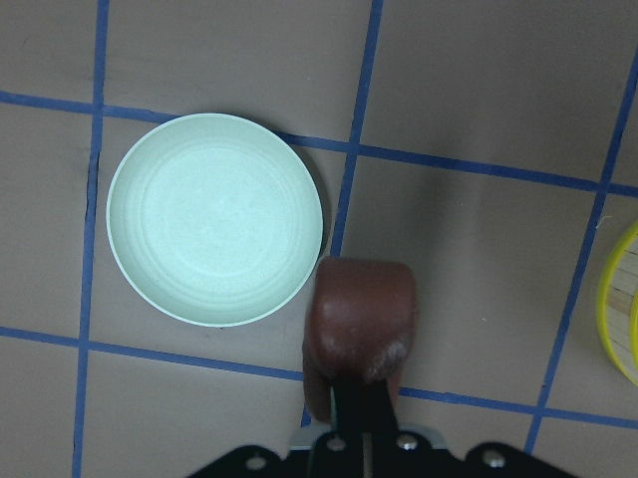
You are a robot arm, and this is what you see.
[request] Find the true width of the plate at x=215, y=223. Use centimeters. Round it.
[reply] 20cm
